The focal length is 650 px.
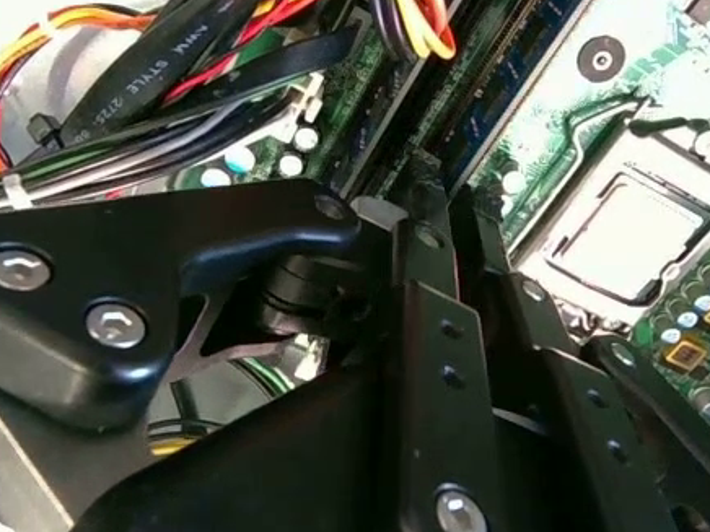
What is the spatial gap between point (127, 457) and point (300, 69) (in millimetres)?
74

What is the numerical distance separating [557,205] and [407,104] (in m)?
0.052

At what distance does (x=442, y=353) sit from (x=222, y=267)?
0.033m

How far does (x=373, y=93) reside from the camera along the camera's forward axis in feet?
0.513

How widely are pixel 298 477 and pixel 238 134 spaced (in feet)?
0.252

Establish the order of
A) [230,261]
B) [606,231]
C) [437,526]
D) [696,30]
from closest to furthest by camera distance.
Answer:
[437,526] < [230,261] < [696,30] < [606,231]

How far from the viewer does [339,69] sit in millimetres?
154

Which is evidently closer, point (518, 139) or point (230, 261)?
point (230, 261)

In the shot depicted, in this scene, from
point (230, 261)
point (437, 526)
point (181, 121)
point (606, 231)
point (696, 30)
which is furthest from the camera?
point (606, 231)

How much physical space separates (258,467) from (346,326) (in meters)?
0.049

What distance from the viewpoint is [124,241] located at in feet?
0.275

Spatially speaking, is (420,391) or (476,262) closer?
(420,391)

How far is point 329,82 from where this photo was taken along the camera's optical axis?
0.156 meters

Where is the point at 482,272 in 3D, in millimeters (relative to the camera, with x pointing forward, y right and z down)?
(131, 26, 1)

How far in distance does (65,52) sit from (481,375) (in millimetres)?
151

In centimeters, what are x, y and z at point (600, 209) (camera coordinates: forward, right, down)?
(17.4, 6.8, -1.6)

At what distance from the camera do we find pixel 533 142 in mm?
169

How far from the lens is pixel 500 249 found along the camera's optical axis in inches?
5.45

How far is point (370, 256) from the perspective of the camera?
116 mm

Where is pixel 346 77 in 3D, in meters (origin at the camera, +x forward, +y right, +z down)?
(0.156, -0.002, -0.046)

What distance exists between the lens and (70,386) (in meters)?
0.068

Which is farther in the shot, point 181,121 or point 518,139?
point 518,139

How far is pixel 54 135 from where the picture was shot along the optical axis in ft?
0.391
